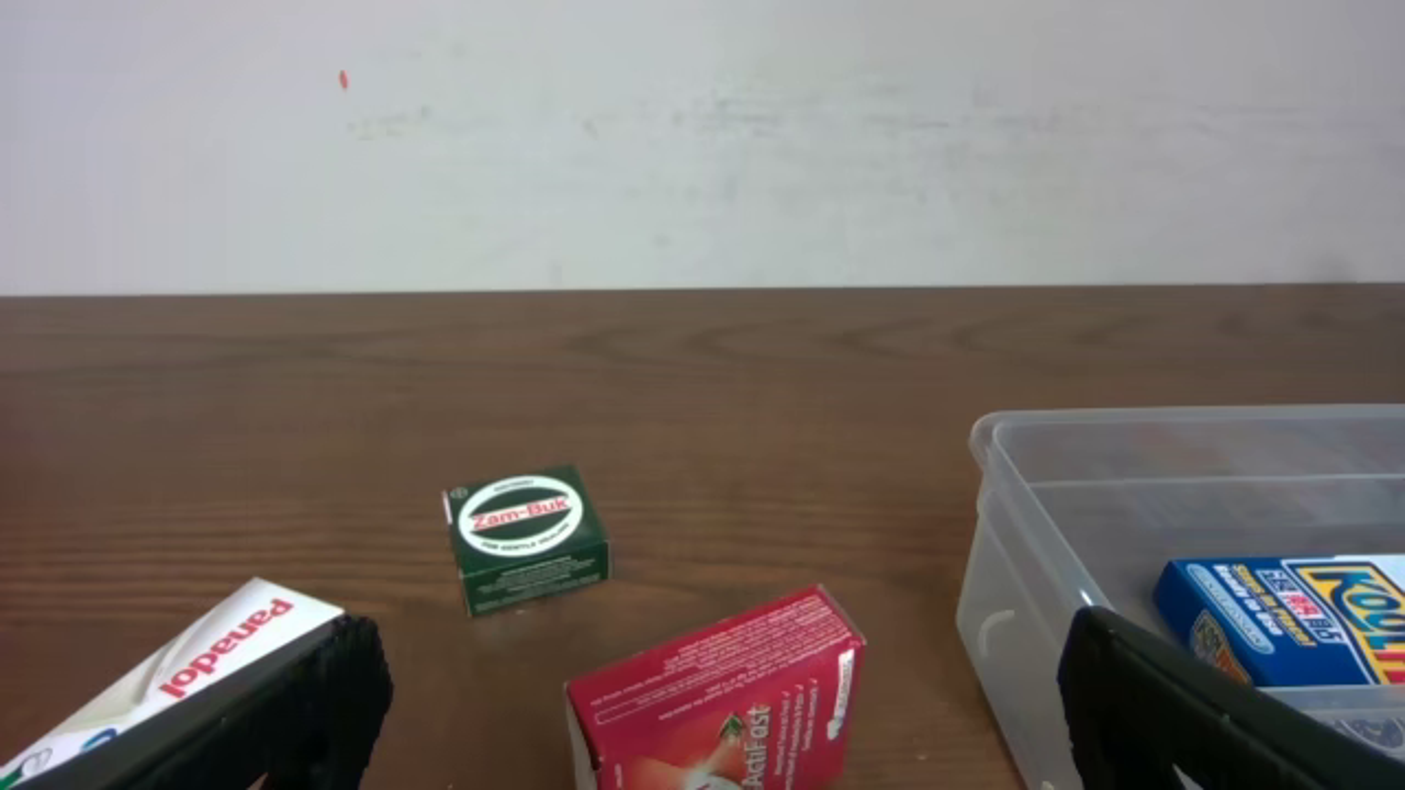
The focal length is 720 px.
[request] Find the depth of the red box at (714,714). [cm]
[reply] 19.5
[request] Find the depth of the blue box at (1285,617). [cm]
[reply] 27.4
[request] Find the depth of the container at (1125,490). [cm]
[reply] 28.7
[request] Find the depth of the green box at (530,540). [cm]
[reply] 31.3
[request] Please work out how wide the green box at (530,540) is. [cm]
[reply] 6.3
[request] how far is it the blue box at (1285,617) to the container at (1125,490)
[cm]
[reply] 7.4
